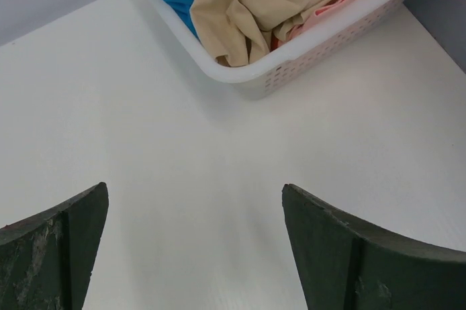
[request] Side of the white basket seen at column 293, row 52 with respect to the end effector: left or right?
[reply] Looks like right.
